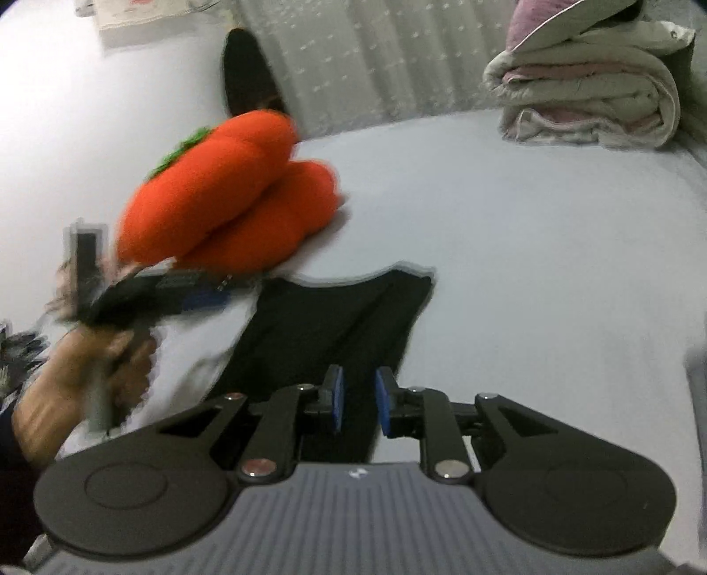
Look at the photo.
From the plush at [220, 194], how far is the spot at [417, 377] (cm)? 36.2 cm
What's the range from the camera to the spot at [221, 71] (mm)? 1971 mm
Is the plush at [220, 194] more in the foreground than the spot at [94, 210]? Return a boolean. True
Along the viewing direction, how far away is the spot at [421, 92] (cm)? 185.4 cm
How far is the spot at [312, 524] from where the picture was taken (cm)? 4.0 cm
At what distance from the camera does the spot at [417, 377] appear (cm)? 27.4 cm
